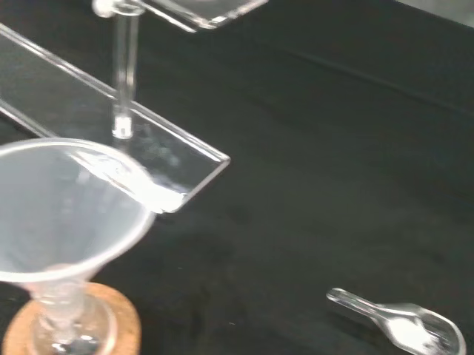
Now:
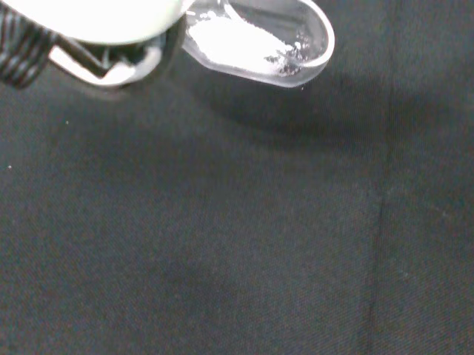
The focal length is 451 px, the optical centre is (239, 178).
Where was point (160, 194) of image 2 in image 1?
out of view
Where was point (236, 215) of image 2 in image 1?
out of view
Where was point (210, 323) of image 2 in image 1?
out of view
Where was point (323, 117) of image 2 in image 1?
out of view
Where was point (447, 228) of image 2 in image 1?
out of view
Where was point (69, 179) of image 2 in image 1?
out of view
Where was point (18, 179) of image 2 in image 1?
out of view
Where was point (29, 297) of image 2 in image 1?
out of view
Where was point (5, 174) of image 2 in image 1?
out of view
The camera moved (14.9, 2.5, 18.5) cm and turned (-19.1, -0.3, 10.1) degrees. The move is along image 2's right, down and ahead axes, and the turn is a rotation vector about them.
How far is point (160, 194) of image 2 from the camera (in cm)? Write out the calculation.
Match in image 1: out of view, so can't triangulate
Estimated depth ≈ 15.9 cm
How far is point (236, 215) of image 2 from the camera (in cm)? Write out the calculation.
Match in image 1: out of view, so can't triangulate
Estimated depth ≈ 15.7 cm
